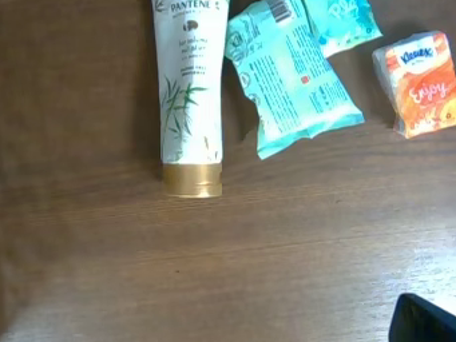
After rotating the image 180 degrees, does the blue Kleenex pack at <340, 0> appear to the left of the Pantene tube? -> yes
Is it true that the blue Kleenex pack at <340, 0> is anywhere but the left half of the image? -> yes
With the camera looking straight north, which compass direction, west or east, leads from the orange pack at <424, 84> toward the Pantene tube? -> west
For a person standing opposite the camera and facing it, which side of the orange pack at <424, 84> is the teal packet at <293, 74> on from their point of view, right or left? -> right
